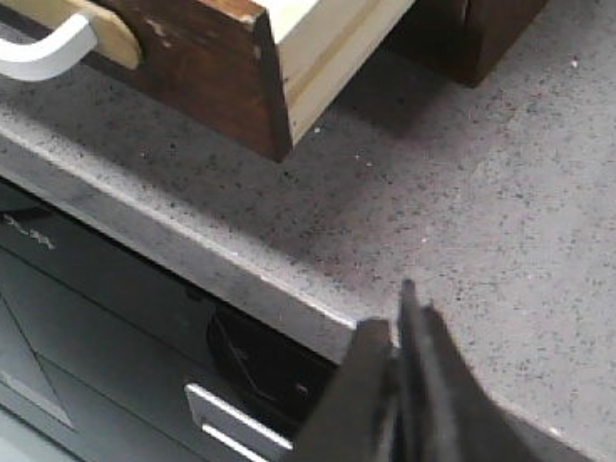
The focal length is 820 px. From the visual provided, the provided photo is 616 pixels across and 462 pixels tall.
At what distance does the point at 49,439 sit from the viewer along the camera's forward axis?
1134mm

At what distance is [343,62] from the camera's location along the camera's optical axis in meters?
0.33

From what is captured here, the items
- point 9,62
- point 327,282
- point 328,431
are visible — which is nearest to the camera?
point 328,431

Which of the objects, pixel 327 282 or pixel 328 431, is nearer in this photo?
pixel 328 431

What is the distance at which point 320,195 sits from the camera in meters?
0.43

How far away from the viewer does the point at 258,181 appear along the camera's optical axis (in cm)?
43.9

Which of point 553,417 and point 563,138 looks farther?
point 563,138

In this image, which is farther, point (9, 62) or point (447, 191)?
point (447, 191)

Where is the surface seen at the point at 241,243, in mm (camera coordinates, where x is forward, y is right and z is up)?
(417, -33, -6)

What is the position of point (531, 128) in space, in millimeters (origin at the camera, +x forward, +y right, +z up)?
(458, 127, 58)

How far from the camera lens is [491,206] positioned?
1.399 feet

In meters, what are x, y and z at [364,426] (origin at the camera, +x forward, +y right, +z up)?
(0.085, 0.006, -0.020)

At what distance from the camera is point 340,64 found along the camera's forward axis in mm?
330

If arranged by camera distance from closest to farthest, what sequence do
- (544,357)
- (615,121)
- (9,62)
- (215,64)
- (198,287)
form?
(215,64)
(9,62)
(544,357)
(615,121)
(198,287)

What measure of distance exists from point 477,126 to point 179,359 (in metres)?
0.29

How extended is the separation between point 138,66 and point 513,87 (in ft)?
0.80

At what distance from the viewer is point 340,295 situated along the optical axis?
39.9 centimetres

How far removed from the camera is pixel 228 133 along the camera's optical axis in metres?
0.33

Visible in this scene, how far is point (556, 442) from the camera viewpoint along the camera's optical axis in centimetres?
35.8

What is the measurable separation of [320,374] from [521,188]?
0.530 ft

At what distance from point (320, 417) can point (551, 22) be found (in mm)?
479

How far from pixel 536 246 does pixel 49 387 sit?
66.7cm

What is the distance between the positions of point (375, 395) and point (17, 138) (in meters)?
0.41
